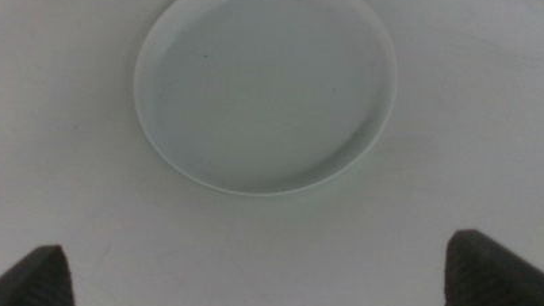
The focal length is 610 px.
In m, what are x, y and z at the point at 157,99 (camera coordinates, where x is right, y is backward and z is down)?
(-0.084, -0.446, -0.039)

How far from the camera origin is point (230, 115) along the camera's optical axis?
17.28 inches

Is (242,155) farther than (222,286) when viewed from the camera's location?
Yes

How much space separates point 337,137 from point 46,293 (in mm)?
336

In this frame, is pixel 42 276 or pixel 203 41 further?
pixel 203 41

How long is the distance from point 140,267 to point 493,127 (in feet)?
0.85

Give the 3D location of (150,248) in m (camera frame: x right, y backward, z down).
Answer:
(-0.080, -0.407, 0.063)

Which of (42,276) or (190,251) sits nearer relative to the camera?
(42,276)

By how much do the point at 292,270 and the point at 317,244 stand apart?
0.077ft

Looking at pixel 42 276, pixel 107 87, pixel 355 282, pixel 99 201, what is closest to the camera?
pixel 42 276

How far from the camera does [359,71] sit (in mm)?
459

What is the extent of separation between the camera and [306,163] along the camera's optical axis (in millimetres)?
421

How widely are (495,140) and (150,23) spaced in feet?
0.91

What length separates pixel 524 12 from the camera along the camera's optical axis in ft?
1.55

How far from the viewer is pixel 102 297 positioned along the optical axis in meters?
0.39

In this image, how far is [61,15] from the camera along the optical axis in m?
0.50

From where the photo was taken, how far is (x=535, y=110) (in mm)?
436

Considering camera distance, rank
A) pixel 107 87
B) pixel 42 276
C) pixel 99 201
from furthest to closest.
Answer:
pixel 107 87
pixel 99 201
pixel 42 276

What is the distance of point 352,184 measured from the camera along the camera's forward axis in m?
0.42

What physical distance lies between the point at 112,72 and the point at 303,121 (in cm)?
15.7

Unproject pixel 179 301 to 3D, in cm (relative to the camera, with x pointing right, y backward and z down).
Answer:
(-5.9, -39.1, 9.4)

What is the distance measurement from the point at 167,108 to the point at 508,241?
0.25 meters

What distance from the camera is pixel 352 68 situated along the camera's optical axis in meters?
0.46
